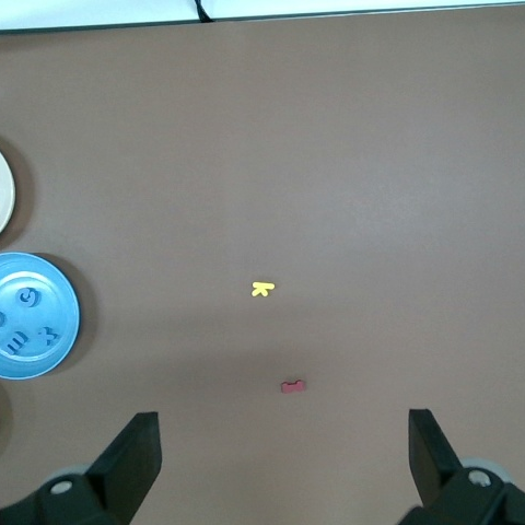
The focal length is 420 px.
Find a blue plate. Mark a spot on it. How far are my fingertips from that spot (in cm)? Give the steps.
Where the fingertips would meet: at (283, 418), depth ≈ 16.4 cm
Blue plate: at (19, 303), depth ≈ 66.7 cm
Ahead = object depth − fingertip depth = 66.7 − 16.4 = 50.3 cm
Right of the fingertips ≈ -45.5 cm
Down from the fingertips ≈ 0.3 cm
Straight-line distance = √(ahead² + right² + down²) = √(50.3² + (-45.5)² + 0.3²) = 67.8 cm
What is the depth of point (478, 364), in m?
0.665
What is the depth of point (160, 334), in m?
0.672
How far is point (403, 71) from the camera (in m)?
0.649
